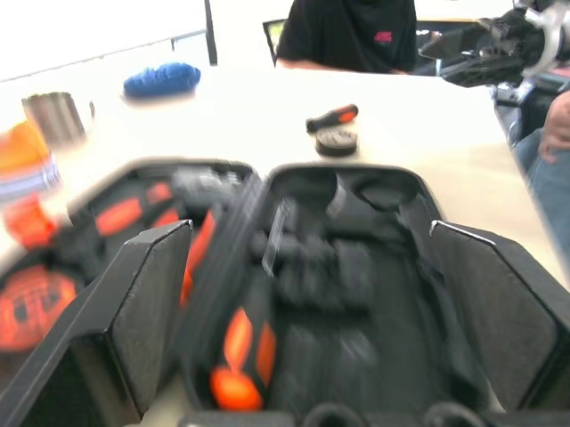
Is it the case that the black shirt at (347, 36) lies farther from the camera than point (22, 326)?
A: Yes B: No
A
Does point (515, 342) lie farther from the camera than point (440, 141)?
A: No B: Yes
A
Depth order question: does point (353, 269) come after point (394, 216) going away from the camera?
A: No B: Yes
A
